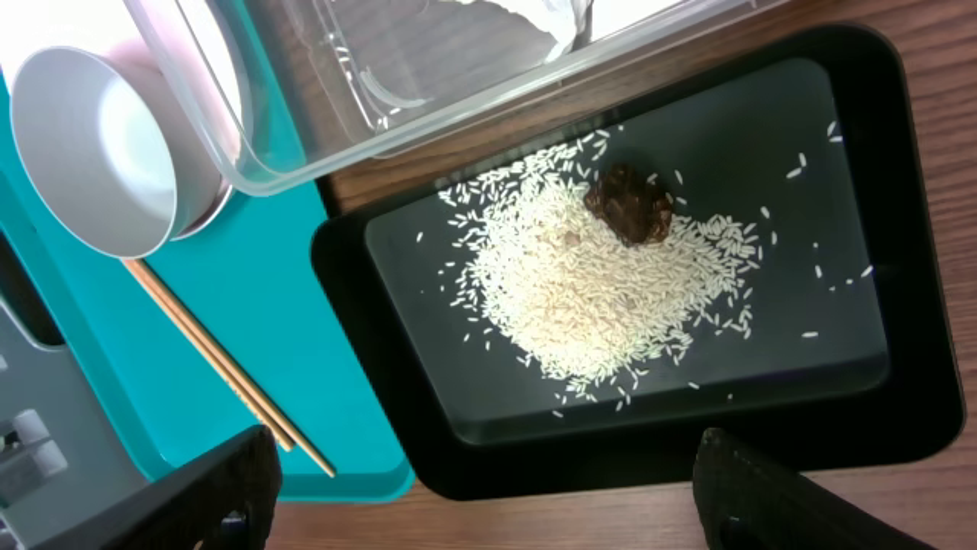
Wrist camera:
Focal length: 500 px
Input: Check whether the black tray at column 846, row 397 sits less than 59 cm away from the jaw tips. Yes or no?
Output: yes
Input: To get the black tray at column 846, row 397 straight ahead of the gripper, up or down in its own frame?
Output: down
